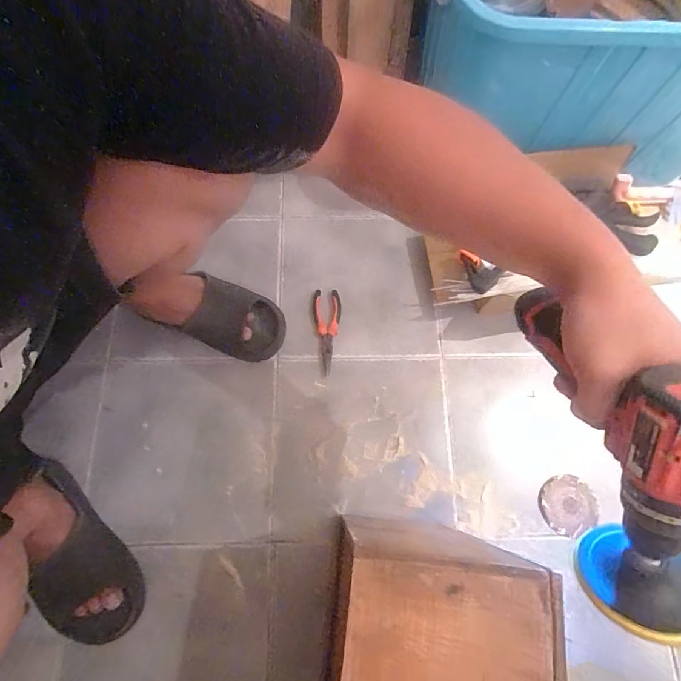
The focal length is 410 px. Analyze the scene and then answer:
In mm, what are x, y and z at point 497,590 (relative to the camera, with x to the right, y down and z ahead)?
(127, 202, 331)

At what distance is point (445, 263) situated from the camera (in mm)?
734

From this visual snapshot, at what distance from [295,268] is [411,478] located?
0.437m

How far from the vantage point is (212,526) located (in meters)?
0.658

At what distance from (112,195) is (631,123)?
2.471 ft

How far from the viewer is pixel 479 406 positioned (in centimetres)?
73.1

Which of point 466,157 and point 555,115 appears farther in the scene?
point 555,115

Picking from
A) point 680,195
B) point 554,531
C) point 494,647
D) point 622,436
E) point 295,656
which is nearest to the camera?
point 622,436

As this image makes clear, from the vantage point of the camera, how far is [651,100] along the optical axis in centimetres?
60.1

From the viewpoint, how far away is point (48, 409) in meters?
0.703

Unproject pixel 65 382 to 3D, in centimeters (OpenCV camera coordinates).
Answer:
(-48.2, 7.4, 71.9)

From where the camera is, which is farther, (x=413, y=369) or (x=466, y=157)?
(x=413, y=369)

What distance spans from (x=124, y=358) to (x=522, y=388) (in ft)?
2.359

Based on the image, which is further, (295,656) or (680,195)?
(680,195)

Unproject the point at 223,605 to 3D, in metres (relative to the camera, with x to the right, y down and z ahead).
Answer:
(-0.180, 0.408, 0.631)

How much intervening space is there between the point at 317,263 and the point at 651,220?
1.875 ft

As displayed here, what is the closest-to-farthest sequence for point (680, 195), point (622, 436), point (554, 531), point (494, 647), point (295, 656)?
1. point (622, 436)
2. point (494, 647)
3. point (295, 656)
4. point (554, 531)
5. point (680, 195)

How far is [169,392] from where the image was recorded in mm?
729

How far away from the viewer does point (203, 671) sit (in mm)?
609

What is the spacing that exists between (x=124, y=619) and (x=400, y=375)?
56.7 cm

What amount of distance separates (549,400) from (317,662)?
55.3cm

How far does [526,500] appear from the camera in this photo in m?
0.675

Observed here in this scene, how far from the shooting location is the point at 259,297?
2.437 feet
